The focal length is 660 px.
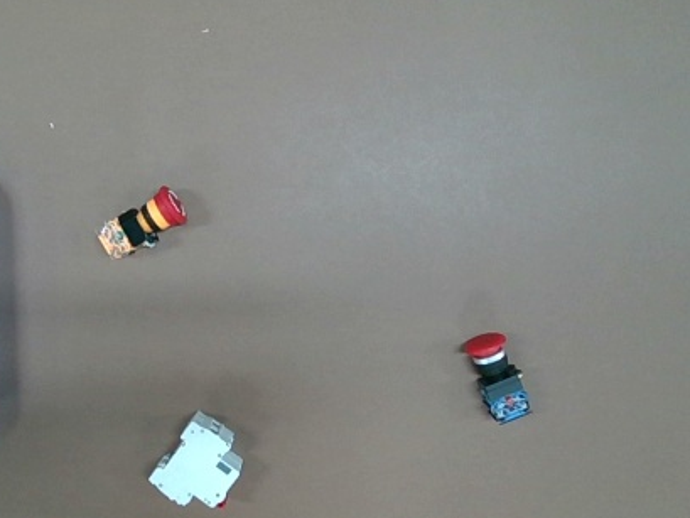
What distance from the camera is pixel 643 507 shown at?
64.9 centimetres

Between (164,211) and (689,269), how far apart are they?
19.03 inches

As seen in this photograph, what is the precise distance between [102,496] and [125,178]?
0.316 metres

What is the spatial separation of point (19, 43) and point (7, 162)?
0.110 metres

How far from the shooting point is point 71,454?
24.08 inches

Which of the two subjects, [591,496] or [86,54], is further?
[591,496]

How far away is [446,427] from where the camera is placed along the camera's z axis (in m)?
0.632

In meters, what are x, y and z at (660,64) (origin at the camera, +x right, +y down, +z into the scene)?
(0.278, -0.171, 0.622)

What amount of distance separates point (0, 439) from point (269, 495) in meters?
0.274

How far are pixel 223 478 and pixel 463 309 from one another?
0.898 feet

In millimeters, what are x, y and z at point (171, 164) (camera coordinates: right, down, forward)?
(-162, -88, 601)

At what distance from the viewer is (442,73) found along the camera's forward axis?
611mm

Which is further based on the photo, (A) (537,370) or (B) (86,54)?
(A) (537,370)

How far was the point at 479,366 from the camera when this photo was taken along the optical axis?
0.609 m

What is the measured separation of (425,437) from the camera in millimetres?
632

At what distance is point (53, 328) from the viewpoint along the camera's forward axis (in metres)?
0.603

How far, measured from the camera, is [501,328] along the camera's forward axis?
2.064ft

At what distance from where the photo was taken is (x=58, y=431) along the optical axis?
1.999ft

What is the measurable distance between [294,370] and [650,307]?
0.337 meters

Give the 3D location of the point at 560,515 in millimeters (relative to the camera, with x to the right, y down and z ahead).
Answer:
(210, 251, 645)
